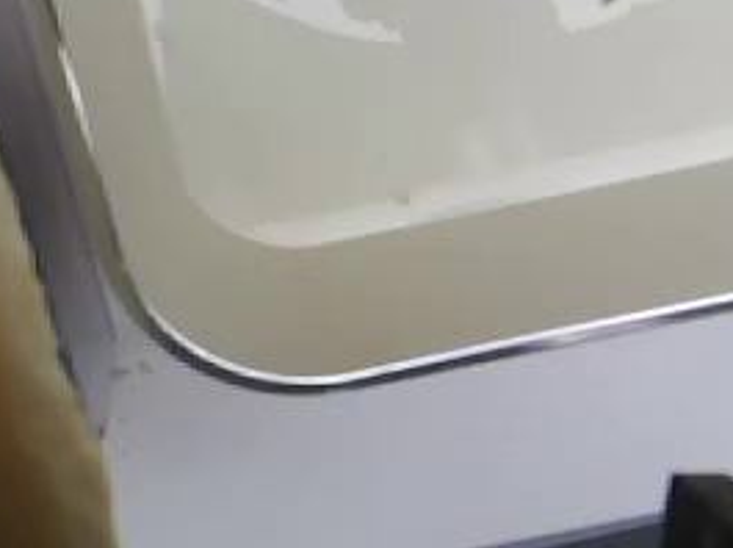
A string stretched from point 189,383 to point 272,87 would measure 5 cm.
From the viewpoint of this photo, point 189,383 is 22 cm away.
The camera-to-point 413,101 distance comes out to 20 cm.
